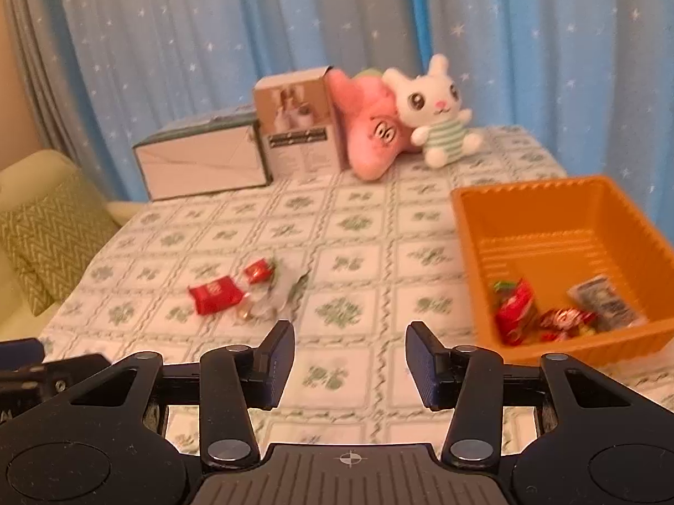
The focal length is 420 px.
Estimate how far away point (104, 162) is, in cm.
139.3
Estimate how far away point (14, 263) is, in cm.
104.5
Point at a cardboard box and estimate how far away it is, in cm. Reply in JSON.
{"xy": [302, 142], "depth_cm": 72.4}
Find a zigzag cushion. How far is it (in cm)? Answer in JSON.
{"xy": [63, 229], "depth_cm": 112.8}
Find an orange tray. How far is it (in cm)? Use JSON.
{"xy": [561, 232], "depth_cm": 47.1}
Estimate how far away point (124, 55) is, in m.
1.118
